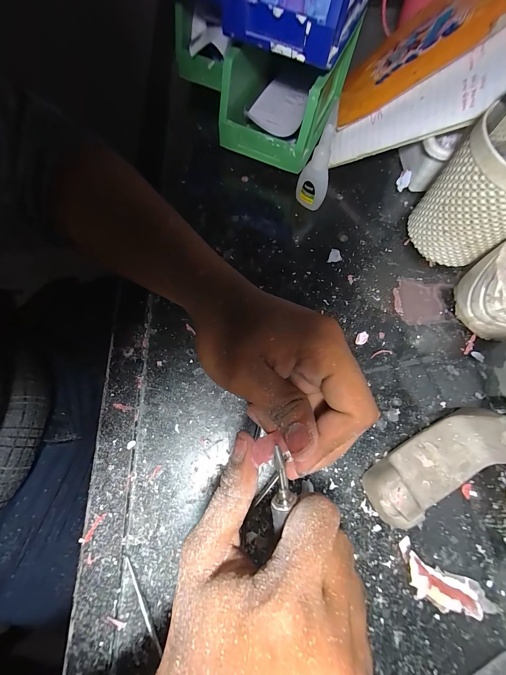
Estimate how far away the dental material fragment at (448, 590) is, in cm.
19.8
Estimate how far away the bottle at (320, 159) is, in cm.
27.1
